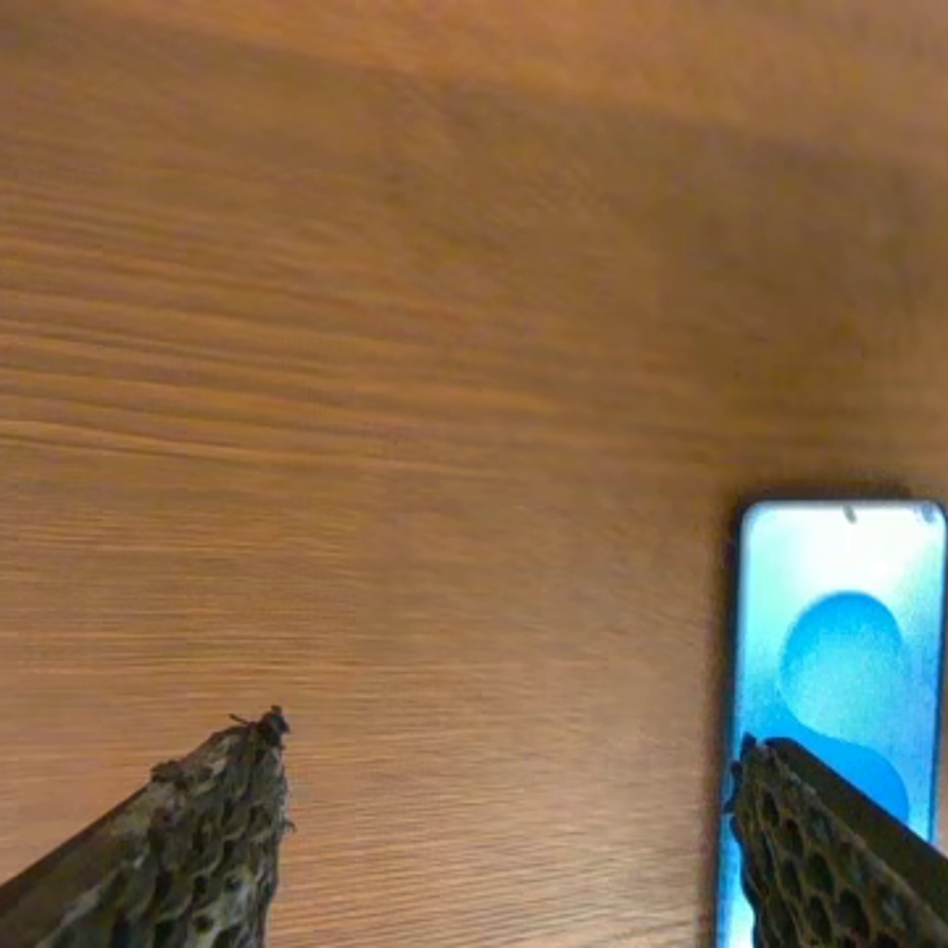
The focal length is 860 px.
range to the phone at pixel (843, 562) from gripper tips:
19.2 centimeters
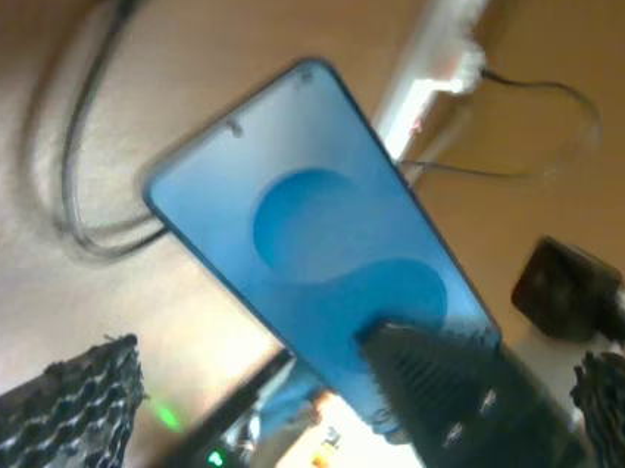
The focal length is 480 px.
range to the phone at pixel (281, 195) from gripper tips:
8.4 centimeters
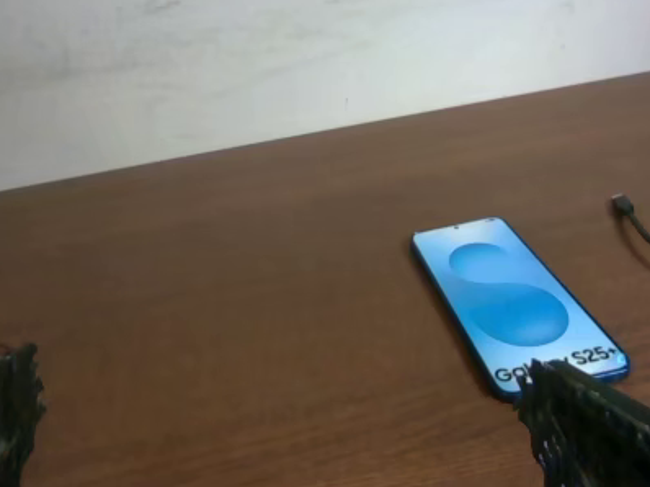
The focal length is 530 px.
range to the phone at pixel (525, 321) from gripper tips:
26.9 centimeters
